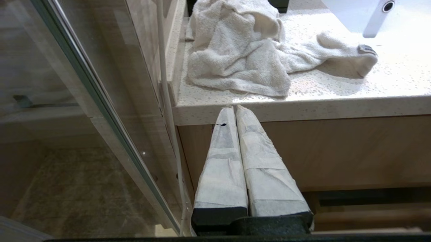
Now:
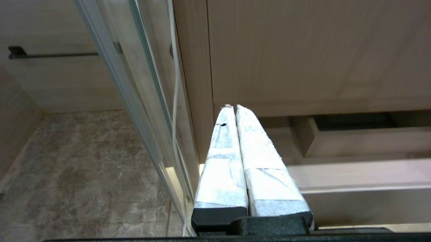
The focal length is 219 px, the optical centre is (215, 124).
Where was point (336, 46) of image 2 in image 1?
[342, 155]
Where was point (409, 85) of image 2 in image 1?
[414, 176]
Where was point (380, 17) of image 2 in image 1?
[387, 137]
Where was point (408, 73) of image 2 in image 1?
[413, 169]
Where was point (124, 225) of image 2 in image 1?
out of view
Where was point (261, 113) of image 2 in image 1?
hidden
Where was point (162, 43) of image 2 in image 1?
[171, 173]
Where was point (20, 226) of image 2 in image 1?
out of view
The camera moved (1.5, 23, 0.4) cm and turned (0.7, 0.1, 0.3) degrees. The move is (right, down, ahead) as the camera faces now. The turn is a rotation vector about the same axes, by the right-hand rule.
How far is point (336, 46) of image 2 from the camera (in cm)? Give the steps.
In image 1: (342, 155)
Lens distortion: small
Corrected for the turn = (342, 155) rotated by (-0.7, -0.1, -0.3) degrees = (342, 157)
Shift in y = 157 − 46 = 111 px
Pixels from centre = 157 − 124 = 33 px
Depth = (focal length × move down − pixels from centre × move ahead) ÷ shift = (219 × 23 − 33 × 0.4) ÷ 111 = (5037 − 13.2) ÷ 111 = 5023.8 ÷ 111 = 45.3 cm
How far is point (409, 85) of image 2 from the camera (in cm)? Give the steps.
In image 1: (414, 176)
Lens distortion: small
Corrected for the turn = (414, 176) rotated by (-0.7, -0.1, -0.3) degrees = (414, 178)
Shift in y = 178 − 85 = 93 px
Pixels from centre = 178 − 124 = 54 px
Depth = (focal length × move down − pixels from centre × move ahead) ÷ shift = (219 × 23 − 54 × 0.4) ÷ 93 = (5037 − 21.6) ÷ 93 = 5015.4 ÷ 93 = 53.9 cm
